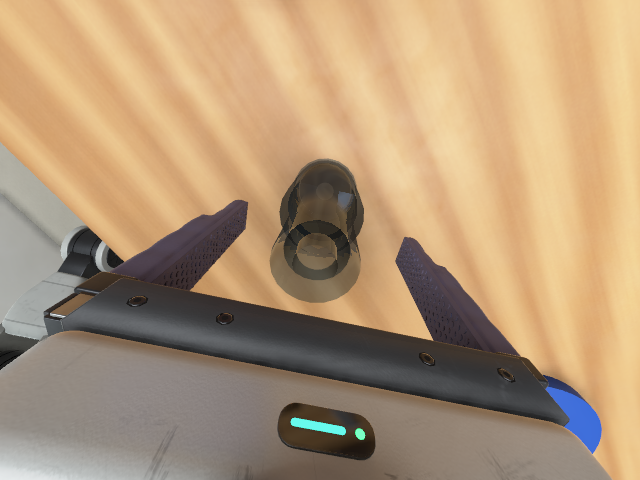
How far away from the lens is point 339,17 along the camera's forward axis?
8.36 inches

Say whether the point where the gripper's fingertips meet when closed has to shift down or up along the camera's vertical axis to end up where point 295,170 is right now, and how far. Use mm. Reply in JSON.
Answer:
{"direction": "up", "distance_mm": 67}

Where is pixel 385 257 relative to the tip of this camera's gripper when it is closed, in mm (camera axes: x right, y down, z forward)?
(75, 27, 92)

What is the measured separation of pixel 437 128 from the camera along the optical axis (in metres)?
0.24

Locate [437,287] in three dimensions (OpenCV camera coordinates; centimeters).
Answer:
(6.6, 2.7, 14.1)

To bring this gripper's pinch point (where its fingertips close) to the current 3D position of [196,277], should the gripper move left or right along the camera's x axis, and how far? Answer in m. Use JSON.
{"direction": "left", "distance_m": 0.068}

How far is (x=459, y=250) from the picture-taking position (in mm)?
292

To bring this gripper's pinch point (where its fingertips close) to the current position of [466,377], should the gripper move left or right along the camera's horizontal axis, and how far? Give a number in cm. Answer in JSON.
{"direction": "right", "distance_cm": 3.7}

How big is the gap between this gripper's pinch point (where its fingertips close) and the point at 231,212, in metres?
0.07

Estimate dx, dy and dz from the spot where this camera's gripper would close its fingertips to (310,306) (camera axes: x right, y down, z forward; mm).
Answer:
(-16, 95, 127)

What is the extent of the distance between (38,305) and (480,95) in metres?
0.92

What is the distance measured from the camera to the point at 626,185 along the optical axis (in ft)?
0.84

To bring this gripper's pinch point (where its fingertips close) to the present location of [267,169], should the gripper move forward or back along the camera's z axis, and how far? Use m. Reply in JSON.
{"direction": "forward", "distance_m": 0.058}

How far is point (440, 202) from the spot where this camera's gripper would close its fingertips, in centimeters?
14.5

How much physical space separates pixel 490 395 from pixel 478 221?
0.26 meters

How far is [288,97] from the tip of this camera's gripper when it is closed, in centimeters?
13.6

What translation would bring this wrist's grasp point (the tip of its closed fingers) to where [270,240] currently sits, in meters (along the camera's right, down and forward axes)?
(-0.062, 0.007, 0.091)

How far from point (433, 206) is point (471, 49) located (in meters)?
0.14

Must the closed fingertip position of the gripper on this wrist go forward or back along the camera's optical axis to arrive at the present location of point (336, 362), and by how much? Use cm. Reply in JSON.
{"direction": "back", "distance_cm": 14.4}

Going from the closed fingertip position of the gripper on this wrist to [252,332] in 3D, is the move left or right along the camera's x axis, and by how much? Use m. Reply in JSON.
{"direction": "left", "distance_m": 0.022}
